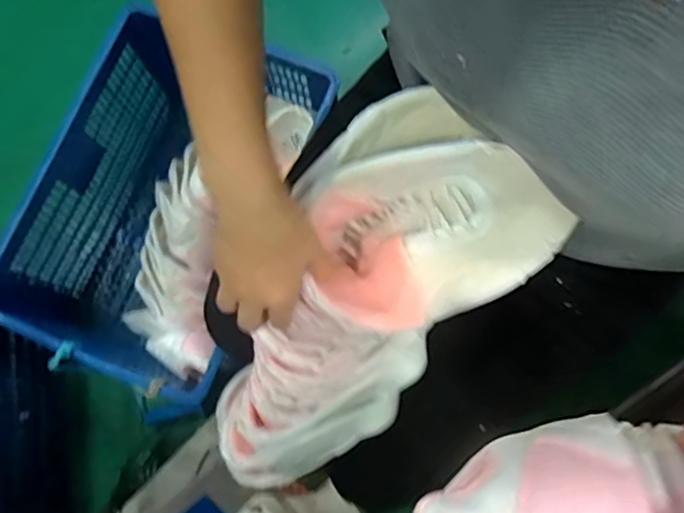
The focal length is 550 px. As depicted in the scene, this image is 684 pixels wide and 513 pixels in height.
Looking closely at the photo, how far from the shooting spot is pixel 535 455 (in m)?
0.239

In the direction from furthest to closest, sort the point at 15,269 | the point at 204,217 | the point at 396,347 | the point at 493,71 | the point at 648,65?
the point at 204,217, the point at 15,269, the point at 396,347, the point at 493,71, the point at 648,65

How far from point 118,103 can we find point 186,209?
9.07 inches

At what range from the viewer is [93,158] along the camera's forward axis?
100.6cm

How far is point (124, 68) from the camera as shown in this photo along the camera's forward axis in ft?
3.248

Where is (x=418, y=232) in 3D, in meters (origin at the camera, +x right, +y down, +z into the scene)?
(0.065, -0.020, 0.460)

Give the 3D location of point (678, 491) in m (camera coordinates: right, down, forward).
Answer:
(0.145, 0.102, 0.235)

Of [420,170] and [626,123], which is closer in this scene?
[626,123]

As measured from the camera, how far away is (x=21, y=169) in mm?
1659

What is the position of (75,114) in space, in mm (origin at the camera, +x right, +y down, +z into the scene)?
(-451, -240, 924)

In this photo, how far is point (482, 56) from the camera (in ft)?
0.821

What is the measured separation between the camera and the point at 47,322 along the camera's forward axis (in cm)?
98.7

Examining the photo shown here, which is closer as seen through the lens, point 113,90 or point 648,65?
point 648,65

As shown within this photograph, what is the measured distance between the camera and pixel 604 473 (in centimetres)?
23.1

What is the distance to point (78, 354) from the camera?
2.719 feet

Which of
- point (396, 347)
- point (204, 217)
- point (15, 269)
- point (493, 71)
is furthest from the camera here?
point (204, 217)

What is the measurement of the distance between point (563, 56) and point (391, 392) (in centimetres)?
34.9

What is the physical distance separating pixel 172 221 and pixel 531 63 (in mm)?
907

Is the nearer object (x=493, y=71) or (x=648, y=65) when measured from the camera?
(x=648, y=65)

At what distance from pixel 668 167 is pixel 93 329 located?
105.5 cm

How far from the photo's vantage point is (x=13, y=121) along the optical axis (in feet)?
5.020

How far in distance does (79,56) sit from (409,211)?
1.490 meters

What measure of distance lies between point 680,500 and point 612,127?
16.3 centimetres
